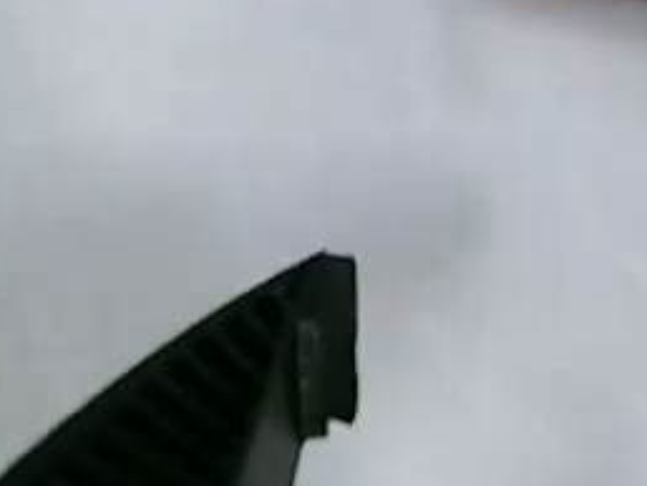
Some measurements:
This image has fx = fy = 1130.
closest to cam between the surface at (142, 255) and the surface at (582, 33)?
the surface at (582, 33)
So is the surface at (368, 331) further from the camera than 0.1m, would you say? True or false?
true
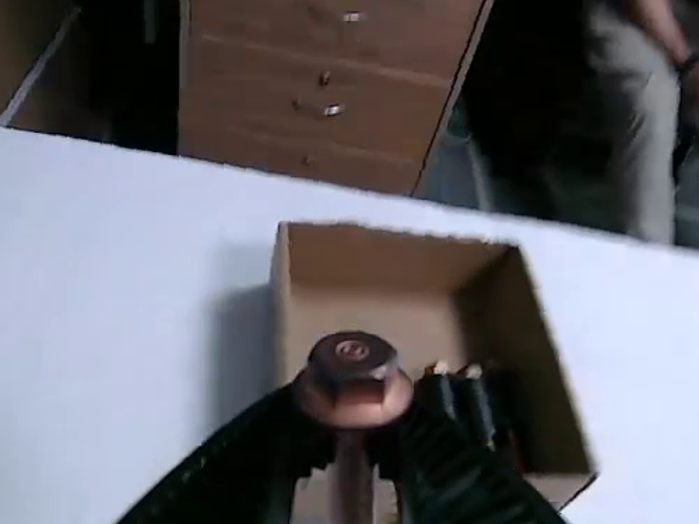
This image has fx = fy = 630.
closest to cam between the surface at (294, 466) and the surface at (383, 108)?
the surface at (294, 466)
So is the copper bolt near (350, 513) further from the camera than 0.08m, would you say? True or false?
true
